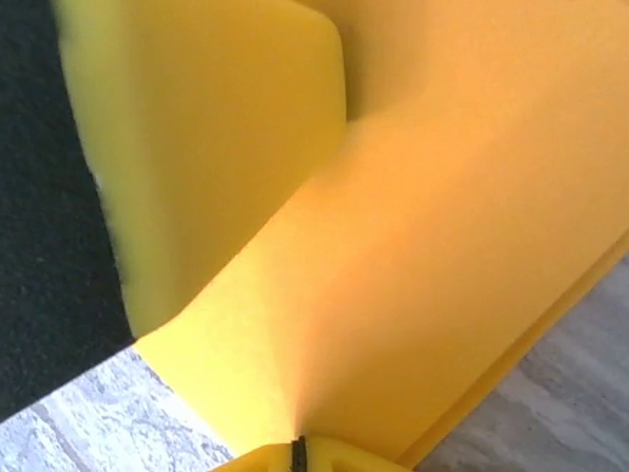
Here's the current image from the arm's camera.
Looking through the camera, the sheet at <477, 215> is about 2.8in away.
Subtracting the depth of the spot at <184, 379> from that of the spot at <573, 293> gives -1.6in.
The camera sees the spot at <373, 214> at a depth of 3.1in.
